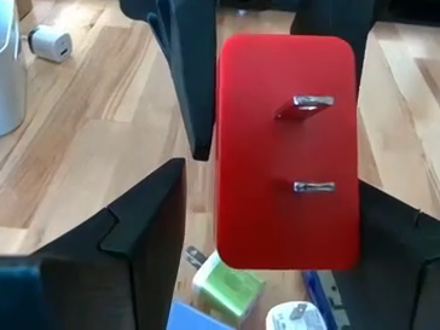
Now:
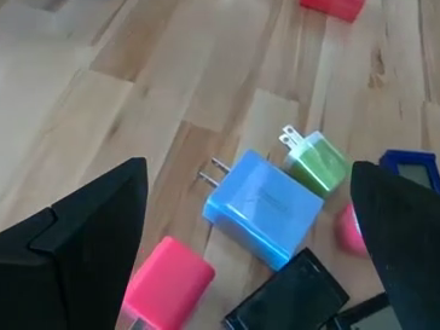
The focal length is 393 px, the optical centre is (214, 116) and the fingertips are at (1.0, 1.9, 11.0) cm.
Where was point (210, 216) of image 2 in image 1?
out of view
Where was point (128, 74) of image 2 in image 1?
[20, 220]
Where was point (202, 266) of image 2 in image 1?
out of view
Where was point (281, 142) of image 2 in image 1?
[190, 264]
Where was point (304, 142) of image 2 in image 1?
[206, 264]
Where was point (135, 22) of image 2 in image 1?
[30, 160]
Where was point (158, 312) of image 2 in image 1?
out of view
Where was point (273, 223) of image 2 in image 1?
out of view
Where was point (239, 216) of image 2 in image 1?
out of view
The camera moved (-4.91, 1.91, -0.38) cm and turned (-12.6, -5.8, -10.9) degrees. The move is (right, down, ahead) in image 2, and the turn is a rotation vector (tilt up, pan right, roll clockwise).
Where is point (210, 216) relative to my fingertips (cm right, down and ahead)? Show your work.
Match in image 1: out of view, so can't triangulate
Depth ≈ 23.5 cm
Right of the camera = (x - centre x) × depth / focal length = (210 - 214) × 23.5 / 393 = -0.2 cm
Down from the camera = (y - centre y) × depth / focal length = (216 - 116) × 23.5 / 393 = 6.0 cm
From the fingertips = (right, down, depth) - fingertips = (-0.2, 6.0, 23.5) - (1.0, 1.9, 11.0) = (-1.2, 4.1, 12.5) cm
Between the fingers? no
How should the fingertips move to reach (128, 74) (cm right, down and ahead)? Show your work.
Match in image 1: (20, 220)
Lens distortion: small
Without the rotation = (20, 220) rotated by (12.6, 5.8, 10.9) degrees = (64, 97)
Parallax in x = 64 - 128 = -64 px
Pixels from centre = 64 - 214 = -150 px
Depth = (focal length × move right - pixels from centre × move ahead) / parallax = (393 × (-4.91) - (-150) × (-0.38)) / (-64) = (-1929.63 - 57) / (-64) = -1986.63 / (-64) = 31.0 cm
Right of the camera = (x - centre x) × depth / focal length = (128 - 214) × 31.0 / 393 = -6.8 cm
Down from the camera = (y - centre y) × depth / focal length = (74 - 116) × 31.0 / 393 = -3.3 cm
From the fingertips = (right, down, depth) - fingertips = (-6.8, -3.3, 31.0) - (1.0, 1.9, 11.0) = (-7.8, -5.2, 20.0) cm
Between the fingers? no
